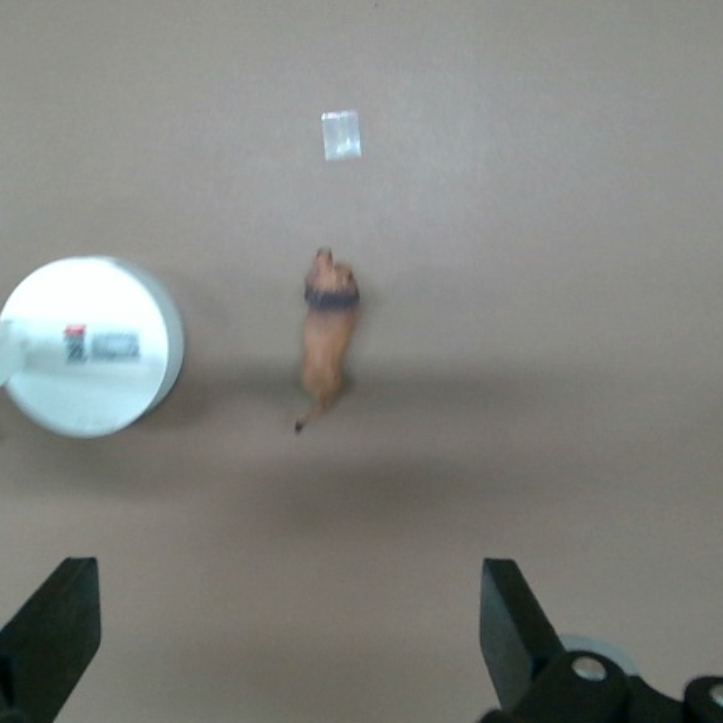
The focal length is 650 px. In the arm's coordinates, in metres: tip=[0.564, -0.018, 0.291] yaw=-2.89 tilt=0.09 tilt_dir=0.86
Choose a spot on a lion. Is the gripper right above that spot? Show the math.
Lion: at (328, 340)
Spot straight below the gripper: (350, 359)
Gap right in the image ~ -0.011 m
Gap up in the image ~ 0.020 m
Image right, in the arm's axes = (cos(yaw), sin(yaw)) = (cos(-2.89), sin(-2.89)) = (-0.969, -0.249)
Image up, in the arm's axes = (-sin(yaw), cos(yaw)) = (0.249, -0.969)
Move = gap right * image right + gap up * image up = -0.011 * (-0.969, -0.249) + 0.020 * (0.249, -0.969) = (0.016, -0.017) m
New position = tip + move = (0.564, -0.018) + (0.016, -0.017) = (0.580, -0.035) m
Length of the move = sqrt(0.016**2 + (-0.017)**2) = 0.023 m
Lined up (within 0.02 m)? 0.023 >= 0.02, so no
